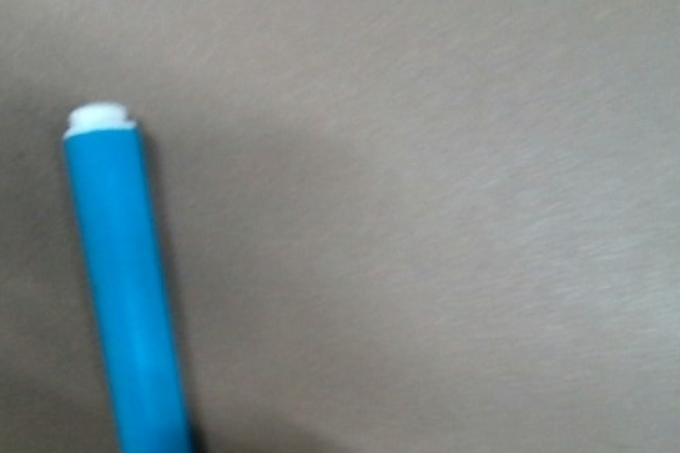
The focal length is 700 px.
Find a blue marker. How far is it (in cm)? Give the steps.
Position in the image: (102, 142)
Endpoints: (113, 407), (181, 396)
Span in pixels = sqrt((181 - 113)**2 + (407 - 396)**2) = 69 px
True span ~ 1.5 cm
Distance from the camera = focal length * true span / span in pixels = 700 * 1.5 / 69 = 15.2 cm
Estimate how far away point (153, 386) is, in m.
0.149
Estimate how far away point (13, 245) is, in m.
0.160
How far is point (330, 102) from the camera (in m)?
0.151
